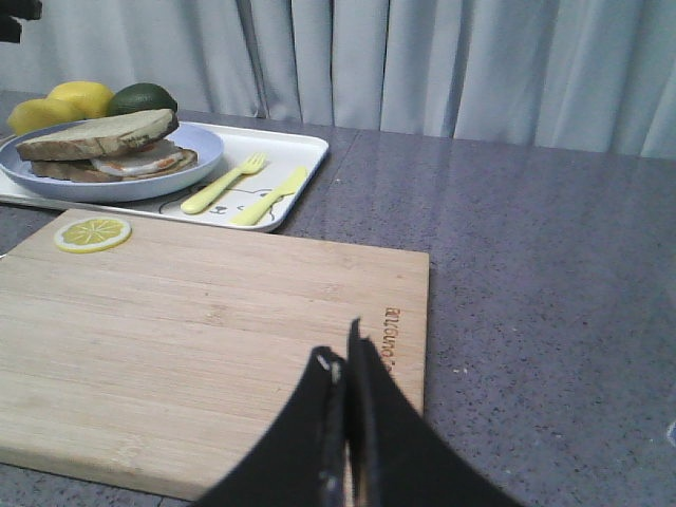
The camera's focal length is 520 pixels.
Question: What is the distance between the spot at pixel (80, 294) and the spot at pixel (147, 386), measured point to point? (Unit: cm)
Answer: 11.3 centimetres.

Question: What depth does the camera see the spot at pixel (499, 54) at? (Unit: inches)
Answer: 27.4 inches.

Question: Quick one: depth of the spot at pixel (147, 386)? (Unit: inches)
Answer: 11.8 inches.

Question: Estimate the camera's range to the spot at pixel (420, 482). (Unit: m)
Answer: 0.065 metres.

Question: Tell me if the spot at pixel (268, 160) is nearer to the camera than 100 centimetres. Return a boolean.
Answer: True

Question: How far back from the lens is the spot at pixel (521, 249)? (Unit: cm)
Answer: 48.9 centimetres.

